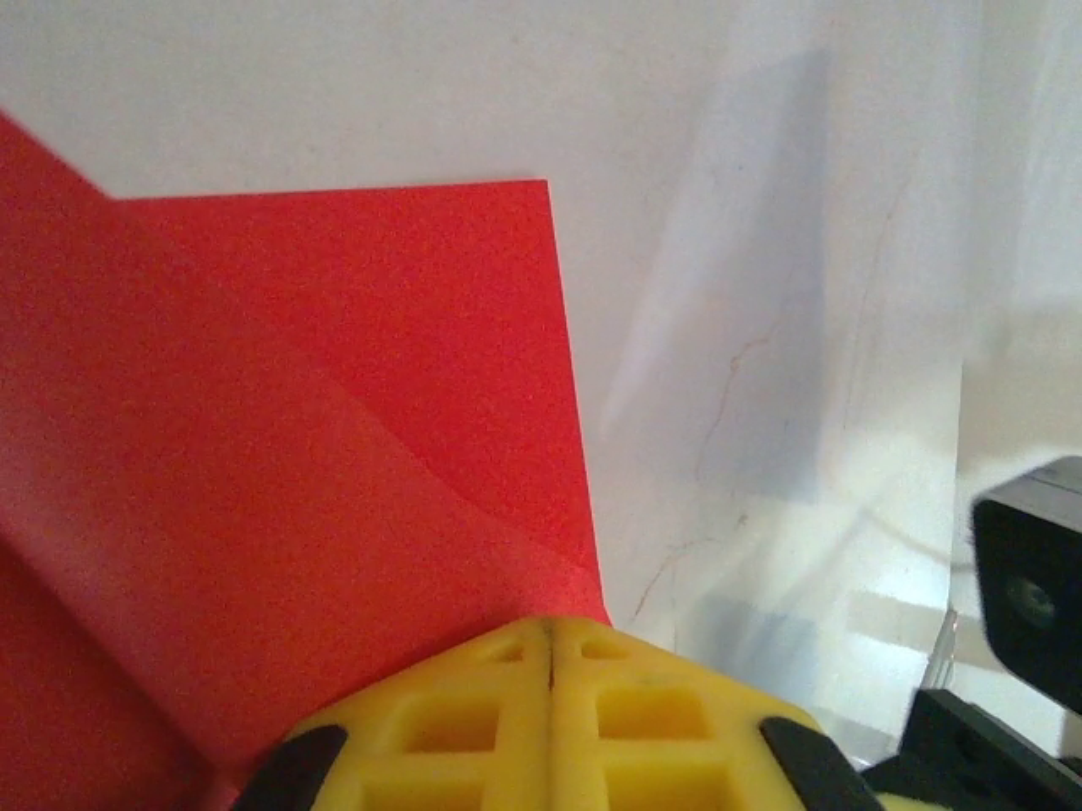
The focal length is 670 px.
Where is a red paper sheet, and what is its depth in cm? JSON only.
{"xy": [212, 494], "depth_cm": 6.0}
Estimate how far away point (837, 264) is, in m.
0.215
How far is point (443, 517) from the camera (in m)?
0.081
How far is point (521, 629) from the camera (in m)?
0.085
